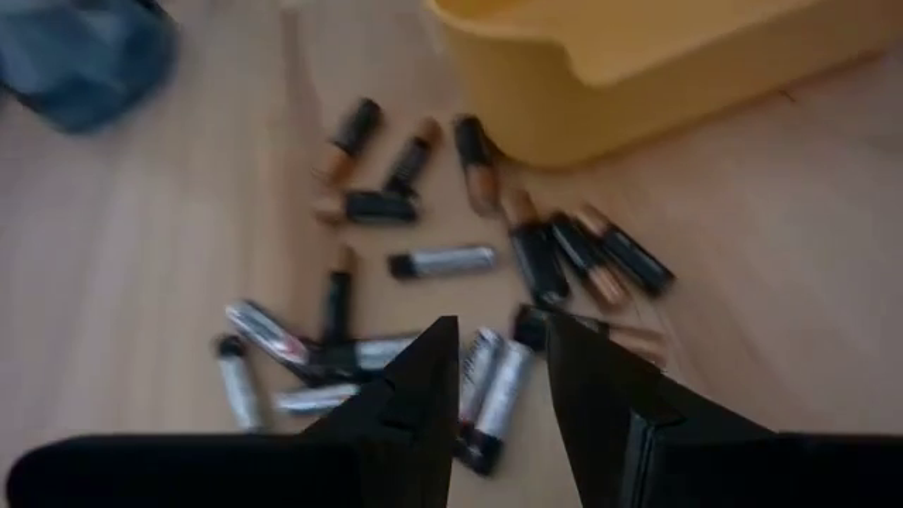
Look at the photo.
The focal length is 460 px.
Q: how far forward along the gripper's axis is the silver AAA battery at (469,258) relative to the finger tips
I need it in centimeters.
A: 7.1cm
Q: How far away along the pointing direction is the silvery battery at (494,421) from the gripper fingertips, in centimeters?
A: 2.2cm
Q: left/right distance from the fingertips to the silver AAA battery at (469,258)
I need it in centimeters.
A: 0.5cm left
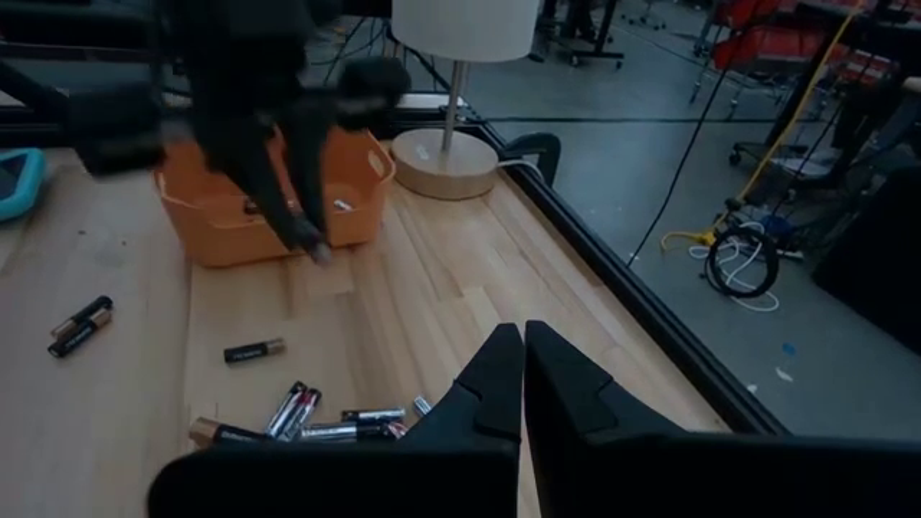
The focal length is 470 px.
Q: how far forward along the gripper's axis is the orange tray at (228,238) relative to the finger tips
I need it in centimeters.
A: 28.0cm
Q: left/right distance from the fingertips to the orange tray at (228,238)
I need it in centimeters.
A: 21.2cm left
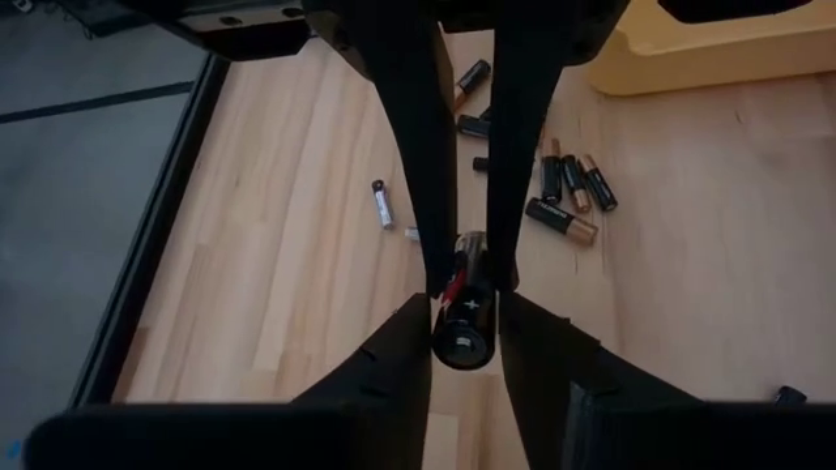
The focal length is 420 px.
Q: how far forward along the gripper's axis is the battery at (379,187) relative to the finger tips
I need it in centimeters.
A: 23.7cm
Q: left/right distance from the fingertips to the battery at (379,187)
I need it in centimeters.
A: 4.4cm left
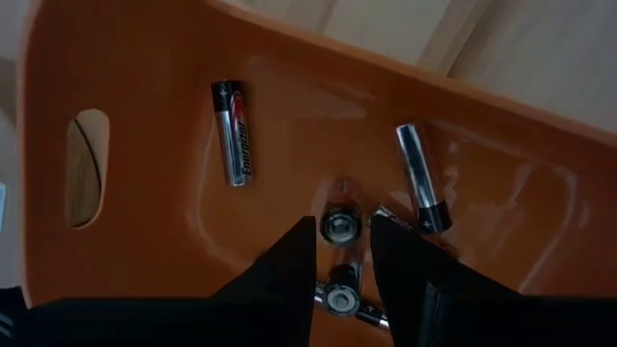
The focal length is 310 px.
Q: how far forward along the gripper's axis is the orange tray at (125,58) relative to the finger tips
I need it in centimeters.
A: 1.2cm
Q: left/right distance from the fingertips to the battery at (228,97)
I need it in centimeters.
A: 4.8cm left
